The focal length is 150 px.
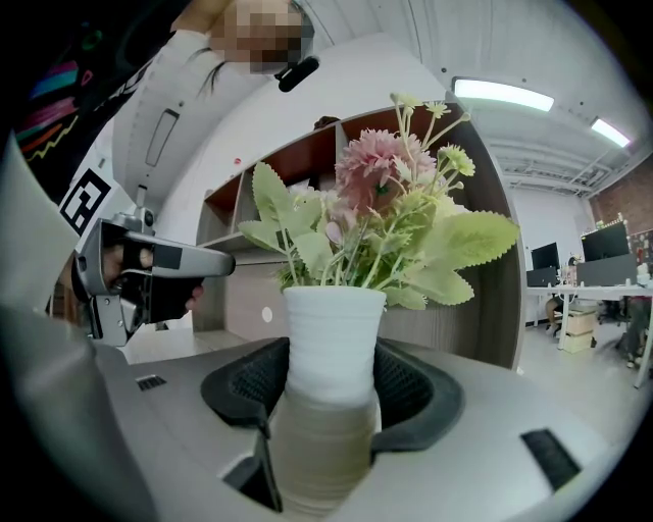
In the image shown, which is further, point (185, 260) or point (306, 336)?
point (185, 260)

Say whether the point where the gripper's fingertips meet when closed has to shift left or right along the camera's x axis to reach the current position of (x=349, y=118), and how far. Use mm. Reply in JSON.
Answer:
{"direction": "right", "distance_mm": 55}

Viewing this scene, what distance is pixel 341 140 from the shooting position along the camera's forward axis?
0.885 ft

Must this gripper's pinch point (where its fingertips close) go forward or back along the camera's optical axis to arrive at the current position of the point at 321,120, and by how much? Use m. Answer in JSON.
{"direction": "forward", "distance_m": 0.179}

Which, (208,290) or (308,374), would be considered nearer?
(308,374)

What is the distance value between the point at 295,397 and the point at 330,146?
45.3 centimetres

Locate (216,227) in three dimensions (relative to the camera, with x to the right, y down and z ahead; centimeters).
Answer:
(-49.5, -14.3, 59.8)

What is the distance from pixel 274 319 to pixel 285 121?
896mm

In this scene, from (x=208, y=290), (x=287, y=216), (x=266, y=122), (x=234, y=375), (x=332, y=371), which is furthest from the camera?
(x=266, y=122)

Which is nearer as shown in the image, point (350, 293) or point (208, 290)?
point (350, 293)

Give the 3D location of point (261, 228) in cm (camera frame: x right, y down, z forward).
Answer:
(-4.4, -2.1, 9.7)

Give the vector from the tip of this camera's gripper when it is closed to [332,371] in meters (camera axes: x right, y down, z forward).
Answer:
(0.009, 0.002, -0.041)

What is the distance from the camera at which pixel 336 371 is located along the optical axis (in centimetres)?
6.6

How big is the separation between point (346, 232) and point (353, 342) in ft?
0.194

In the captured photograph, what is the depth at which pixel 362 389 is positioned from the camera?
0.068 meters

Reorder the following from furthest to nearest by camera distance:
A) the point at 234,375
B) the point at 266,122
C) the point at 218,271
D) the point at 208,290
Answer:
1. the point at 266,122
2. the point at 208,290
3. the point at 218,271
4. the point at 234,375

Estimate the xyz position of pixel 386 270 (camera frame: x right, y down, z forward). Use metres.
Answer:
(0.035, 0.006, 0.088)

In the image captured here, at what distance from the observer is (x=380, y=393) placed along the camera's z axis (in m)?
0.072

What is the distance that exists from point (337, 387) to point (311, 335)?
31 mm

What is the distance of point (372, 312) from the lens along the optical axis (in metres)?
0.072

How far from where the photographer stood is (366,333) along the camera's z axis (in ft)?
0.236

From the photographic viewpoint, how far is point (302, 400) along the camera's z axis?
0.218 ft

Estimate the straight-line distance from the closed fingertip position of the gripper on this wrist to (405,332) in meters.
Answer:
0.291

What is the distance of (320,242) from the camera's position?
0.090 metres

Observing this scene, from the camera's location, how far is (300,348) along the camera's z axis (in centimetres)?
7.2

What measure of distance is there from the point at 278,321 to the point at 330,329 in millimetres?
445

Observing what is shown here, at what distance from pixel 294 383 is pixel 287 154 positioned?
467mm
